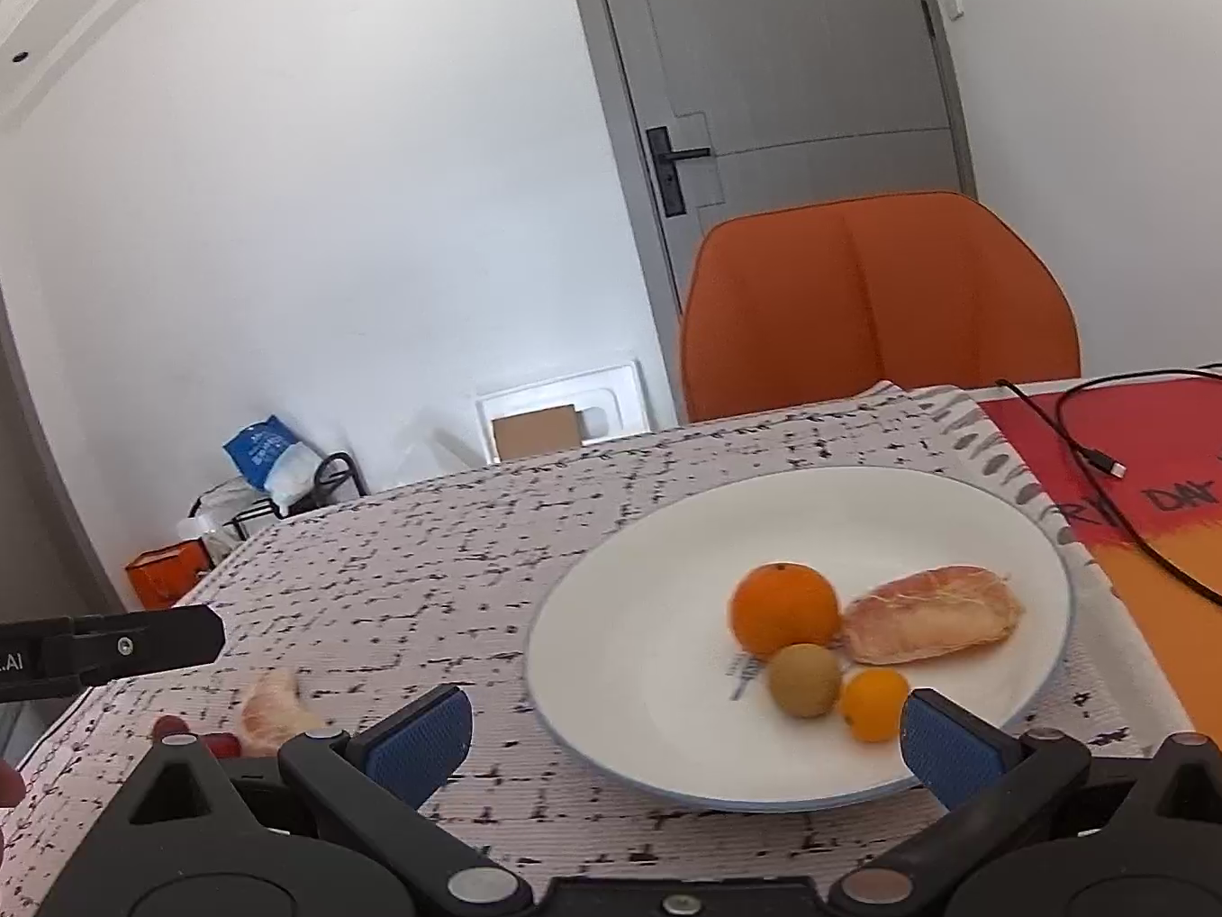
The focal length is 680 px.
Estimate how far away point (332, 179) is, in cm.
153.8
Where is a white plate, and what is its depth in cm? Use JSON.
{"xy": [640, 677], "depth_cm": 26.9}
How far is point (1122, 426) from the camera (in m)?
0.397
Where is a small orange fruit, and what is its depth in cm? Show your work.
Location: (780, 604)
Endpoints: (729, 621), (836, 594)
Size in the image = sqrt((836 - 729)**2 + (621 - 594)**2) = 110 px
Actual size ~ 4.3 cm
Distance from the camera = focal length * actual size / size in the image = 680 * 4.3 / 110 = 26.6 cm
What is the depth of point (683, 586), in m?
0.311
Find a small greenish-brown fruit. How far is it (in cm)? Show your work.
Location: (805, 677)
Endpoints: (766, 681), (840, 681)
Size in the image = 840 - 766 = 74 px
Actual size ~ 2.6 cm
Distance from the camera = focal length * actual size / size in the image = 680 * 2.6 / 74 = 23.9 cm
